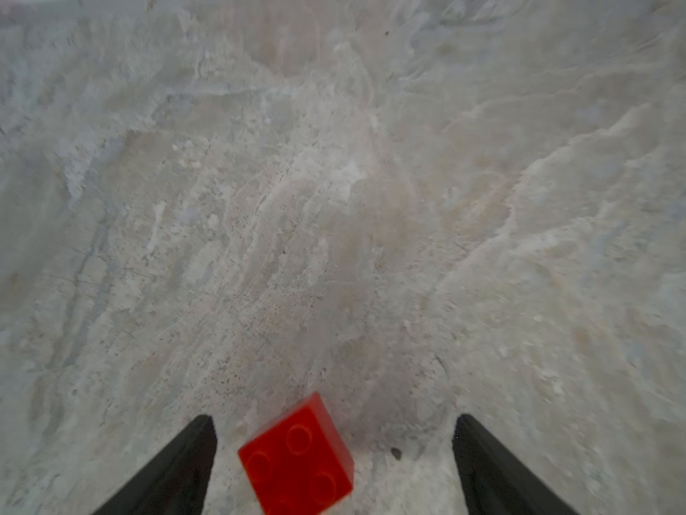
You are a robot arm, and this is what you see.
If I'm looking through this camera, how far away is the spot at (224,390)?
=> Approx. 125 millimeters
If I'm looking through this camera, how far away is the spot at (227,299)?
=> Approx. 133 millimeters
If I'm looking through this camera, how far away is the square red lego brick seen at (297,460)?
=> Approx. 99 millimeters
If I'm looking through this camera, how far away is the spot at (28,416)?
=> Approx. 128 millimeters
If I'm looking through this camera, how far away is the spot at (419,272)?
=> Approx. 130 millimeters
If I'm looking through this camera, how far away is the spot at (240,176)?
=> Approx. 145 millimeters
